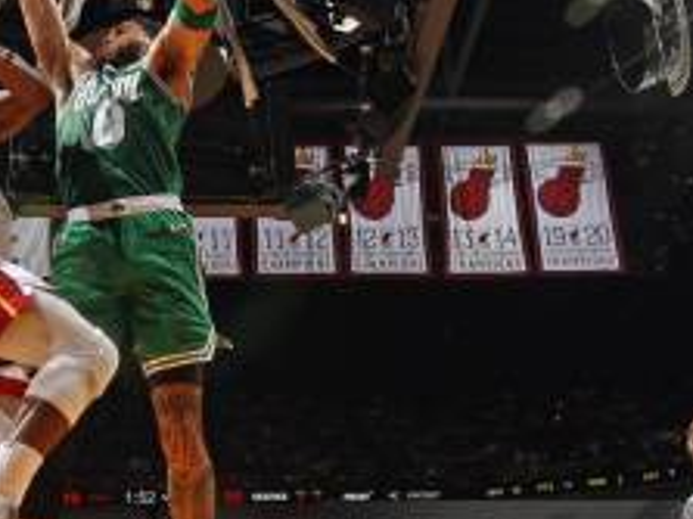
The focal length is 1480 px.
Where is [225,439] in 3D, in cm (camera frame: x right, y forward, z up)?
(-275, 3336, -410)

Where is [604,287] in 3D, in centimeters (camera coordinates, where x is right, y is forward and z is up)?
(541, 3237, -63)

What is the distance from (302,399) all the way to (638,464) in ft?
25.8

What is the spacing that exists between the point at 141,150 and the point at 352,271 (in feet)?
42.8

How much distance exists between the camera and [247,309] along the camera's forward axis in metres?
32.7

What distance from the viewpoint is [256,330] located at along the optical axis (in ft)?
109

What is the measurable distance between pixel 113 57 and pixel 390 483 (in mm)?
27208

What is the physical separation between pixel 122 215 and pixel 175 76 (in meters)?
0.54

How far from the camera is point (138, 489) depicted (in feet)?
102

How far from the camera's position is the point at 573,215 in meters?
18.8

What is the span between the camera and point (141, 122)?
4.94 m

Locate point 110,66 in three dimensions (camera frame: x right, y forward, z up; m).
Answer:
(-0.84, 5.28, 0.69)

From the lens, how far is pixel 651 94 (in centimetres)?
2152

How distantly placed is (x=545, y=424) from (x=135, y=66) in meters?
28.9

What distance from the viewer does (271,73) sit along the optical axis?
38.2ft

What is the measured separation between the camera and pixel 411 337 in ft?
111

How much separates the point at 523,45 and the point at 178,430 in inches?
735

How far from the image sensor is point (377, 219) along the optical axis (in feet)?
59.9
